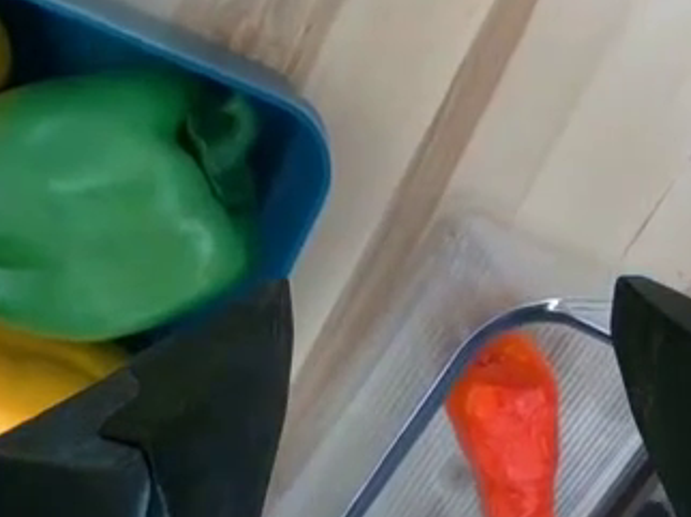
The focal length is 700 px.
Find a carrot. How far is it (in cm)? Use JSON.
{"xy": [503, 397], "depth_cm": 24.7}
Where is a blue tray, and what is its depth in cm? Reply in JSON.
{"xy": [54, 3], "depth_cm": 15.8}
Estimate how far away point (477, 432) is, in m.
0.26
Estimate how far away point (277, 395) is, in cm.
9.6
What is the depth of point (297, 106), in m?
0.17
